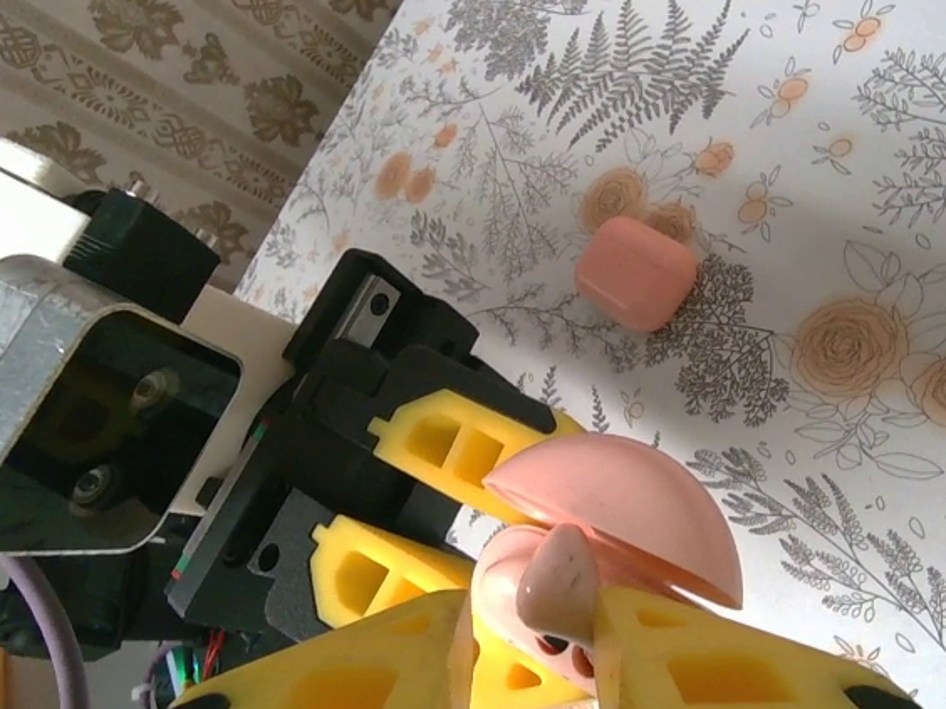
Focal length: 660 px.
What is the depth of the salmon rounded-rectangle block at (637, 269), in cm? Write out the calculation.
Physical size ≈ 4.4 cm
Endpoints: (611, 316), (659, 232)
Size in pixels = √((659 - 611)² + (316 - 232)²) = 97 px
Depth = focal length × physical size / size in pixels = 660 × 4.4 / 97 = 29.9 cm
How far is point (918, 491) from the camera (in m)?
0.218
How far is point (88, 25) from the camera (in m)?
0.522
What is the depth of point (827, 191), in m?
0.271
